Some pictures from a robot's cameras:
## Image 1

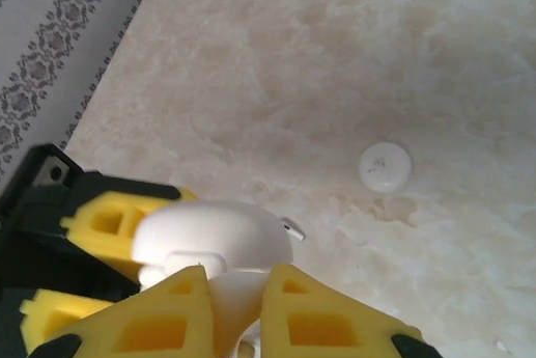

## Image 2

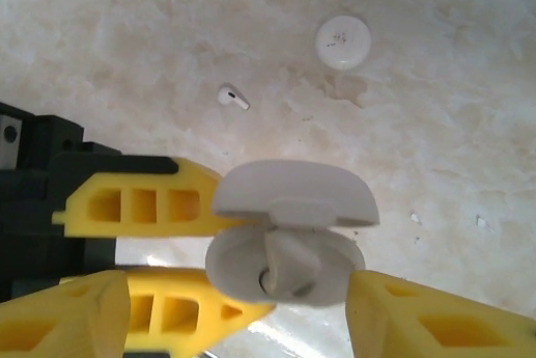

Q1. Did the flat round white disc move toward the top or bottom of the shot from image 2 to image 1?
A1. bottom

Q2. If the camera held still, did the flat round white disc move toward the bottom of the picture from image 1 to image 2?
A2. no

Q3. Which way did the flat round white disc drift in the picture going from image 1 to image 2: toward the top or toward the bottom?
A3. toward the top

